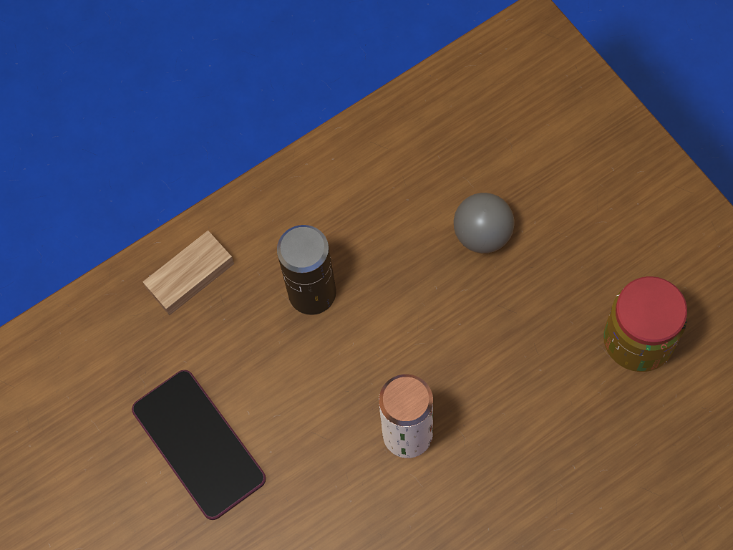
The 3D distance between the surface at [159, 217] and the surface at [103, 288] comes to 0.7 m.
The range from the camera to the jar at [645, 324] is 1.4 m.
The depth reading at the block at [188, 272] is 1.5 m.
